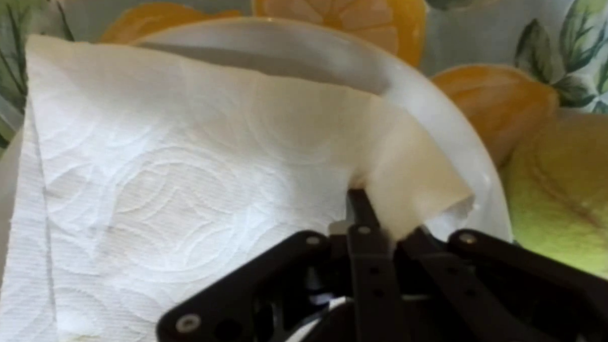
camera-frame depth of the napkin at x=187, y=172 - 0.154 meters
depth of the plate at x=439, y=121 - 0.167 meters
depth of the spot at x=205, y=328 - 0.084 meters
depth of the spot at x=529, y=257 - 0.111 meters
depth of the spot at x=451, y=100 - 0.174 meters
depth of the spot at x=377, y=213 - 0.144 meters
